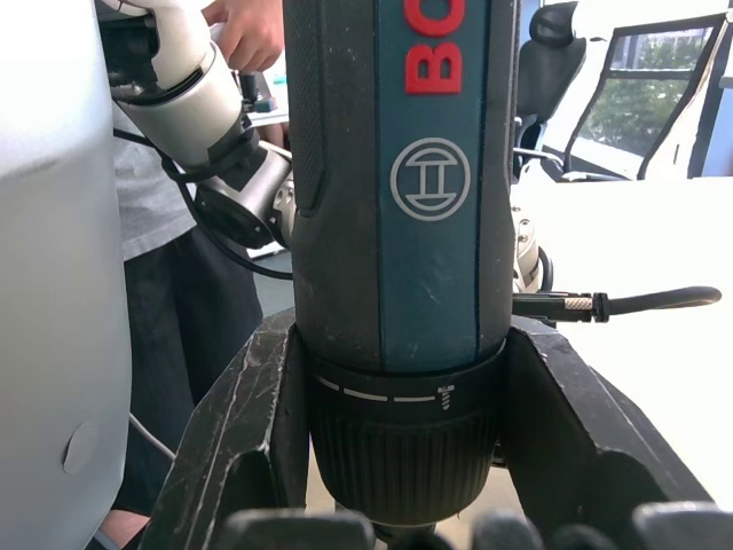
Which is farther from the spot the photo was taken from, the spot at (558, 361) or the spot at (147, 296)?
It would be the spot at (147, 296).
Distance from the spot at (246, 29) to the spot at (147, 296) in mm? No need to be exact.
I'd say 348 mm.
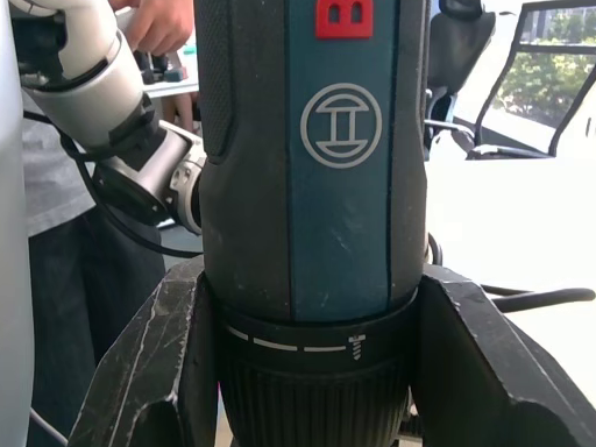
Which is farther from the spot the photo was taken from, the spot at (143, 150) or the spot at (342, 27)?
It would be the spot at (143, 150).
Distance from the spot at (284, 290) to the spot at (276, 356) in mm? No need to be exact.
I'd say 12 mm.
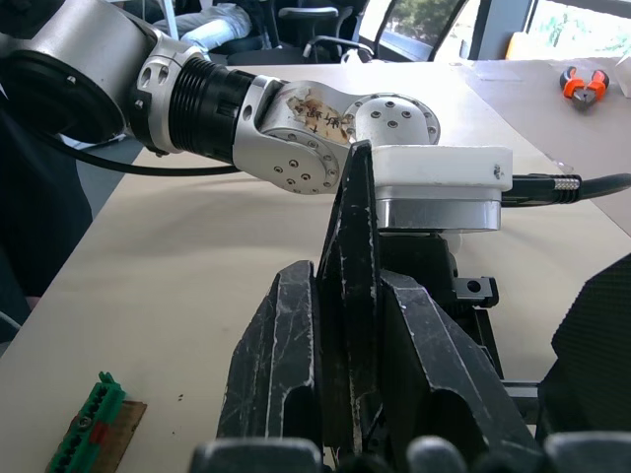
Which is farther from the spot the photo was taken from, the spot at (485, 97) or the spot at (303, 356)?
It would be the spot at (485, 97).
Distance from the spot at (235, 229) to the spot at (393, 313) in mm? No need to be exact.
I'd say 217 mm.
